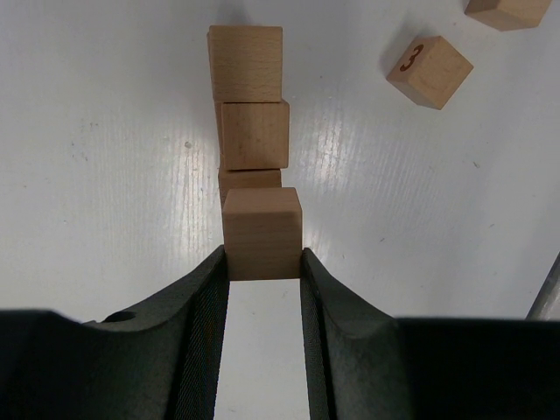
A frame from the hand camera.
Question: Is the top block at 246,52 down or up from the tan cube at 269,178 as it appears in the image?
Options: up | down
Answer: up

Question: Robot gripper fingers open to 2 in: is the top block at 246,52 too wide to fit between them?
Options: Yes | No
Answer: No

